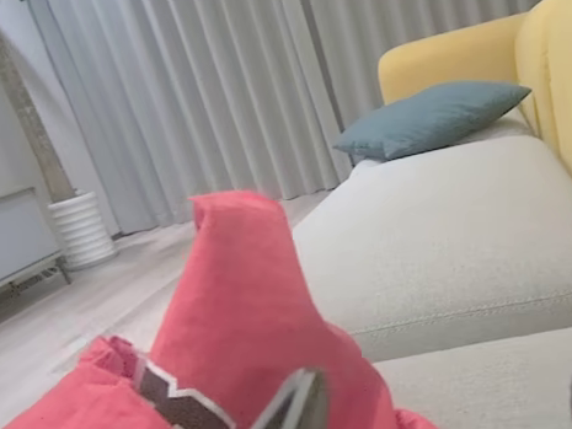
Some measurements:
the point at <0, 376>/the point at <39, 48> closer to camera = the point at <0, 376>
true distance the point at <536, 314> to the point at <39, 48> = 14.1 feet
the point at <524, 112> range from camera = 6.6 feet
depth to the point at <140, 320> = 7.5 feet
